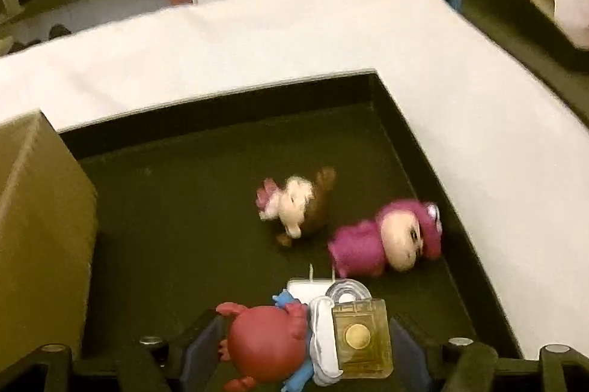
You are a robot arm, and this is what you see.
Q1. Sliding the pink figurine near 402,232 straight sideways out of the frame, which way is the shorter trip, right or left? Format: JSON
A1. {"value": "right"}

Q2. If the box near 22,275 were pushed directly away from the centre of the photo, which way would it move in the image, left or right? Format: JSON
A2. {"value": "left"}

Q3. With pixel x increasing to the right, is the pink figurine's x-coordinate minus the image centre's x negative or positive? Format: JSON
A3. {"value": "positive"}

